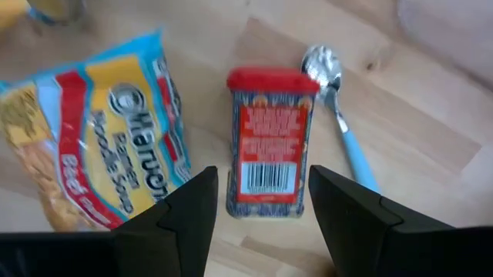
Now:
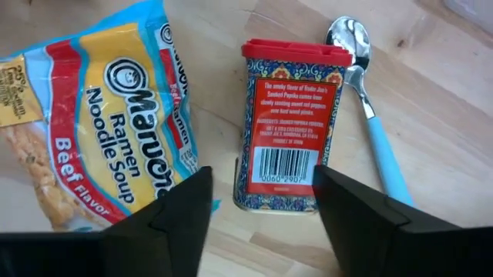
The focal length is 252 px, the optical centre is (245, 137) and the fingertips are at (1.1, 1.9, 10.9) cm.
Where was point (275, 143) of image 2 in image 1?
[259, 159]
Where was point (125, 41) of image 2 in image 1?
[126, 70]
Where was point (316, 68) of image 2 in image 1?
[290, 96]
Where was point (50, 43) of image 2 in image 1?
[58, 72]
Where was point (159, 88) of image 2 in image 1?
[156, 111]
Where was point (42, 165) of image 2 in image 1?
[51, 180]
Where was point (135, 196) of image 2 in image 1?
[135, 206]
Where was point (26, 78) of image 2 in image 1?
[37, 103]
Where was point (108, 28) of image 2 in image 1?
[112, 59]
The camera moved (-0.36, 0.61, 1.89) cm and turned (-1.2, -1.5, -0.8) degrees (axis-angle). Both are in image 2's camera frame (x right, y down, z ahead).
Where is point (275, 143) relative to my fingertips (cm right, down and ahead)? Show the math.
In image 1: (259, 159)
Lens distortion: small
With the camera's turn undone = (259, 159) rotated by (1.2, 1.5, 0.8) degrees = (265, 154)
Parallax in y = 154 - 143 = 11 px
Pixels from centre = 154 - 137 = 17 px
Depth = (focal length × move down - pixels from centre × move ahead) / parallax = (252 × 0.61 - 17 × 1.89) / 11 = (153.72 - 32.13) / 11 = 121.59 / 11 = 11.1 cm
Right of the camera = (x - centre x) × depth / focal length = (275 - 245) × 11.1 / 252 = 1.3 cm
Down from the camera = (y - centre y) × depth / focal length = (143 - 137) × 11.1 / 252 = 0.3 cm
Offset = (right, down, depth) - fingertips = (1.3, 0.3, 11.1) - (1.1, 1.9, 10.9) = (0.2, -1.6, 0.2) cm
Between the fingers? maybe
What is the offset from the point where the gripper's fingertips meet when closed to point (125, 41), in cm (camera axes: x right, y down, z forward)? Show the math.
In image 1: (126, 70)
Lens distortion: small
With the camera's turn undone = (126, 70) rotated by (1.2, 1.5, 0.8) degrees = (134, 64)
Parallax in y = 64 - 41 = 23 px
Pixels from centre = 64 - 137 = -73 px
Depth = (focal length × move down - pixels from centre × move ahead) / parallax = (252 × 0.61 - (-73) × 1.89) / 23 = (153.72 - (-137.97)) / 23 = 291.69 / 23 = 12.7 cm
Right of the camera = (x - centre x) × depth / focal length = (125 - 245) × 12.7 / 252 = -6.0 cm
Down from the camera = (y - centre y) × depth / focal length = (41 - 137) × 12.7 / 252 = -4.8 cm
Offset = (right, down, depth) - fingertips = (-6.0, -4.8, 12.7) - (1.1, 1.9, 10.9) = (-7.1, -6.7, 1.8) cm
Between the fingers? no
